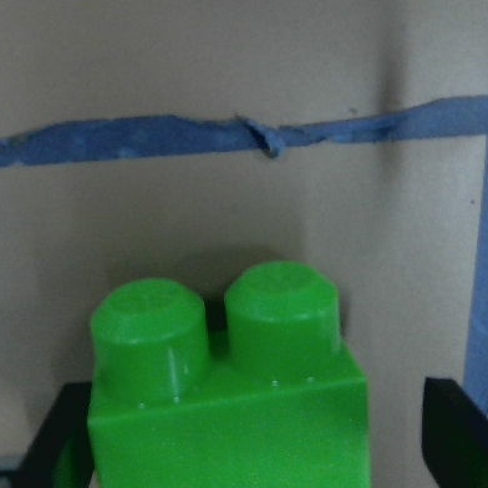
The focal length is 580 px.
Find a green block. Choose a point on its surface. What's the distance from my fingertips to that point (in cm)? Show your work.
Where the fingertips would meet: at (257, 401), depth ≈ 16.0 cm
Green block: at (255, 403), depth ≈ 12.7 cm
Ahead = object depth − fingertip depth = 12.7 − 16.0 = -3.3 cm
Right of the fingertips ≈ -0.2 cm
Down from the fingertips ≈ -1.2 cm
Straight-line distance = √(ahead² + right² + down²) = √((-3.3)² + (-0.2)² + (-1.2)²) = 3.5 cm
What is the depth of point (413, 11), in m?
0.138
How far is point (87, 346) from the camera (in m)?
0.154
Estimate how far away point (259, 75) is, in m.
0.138
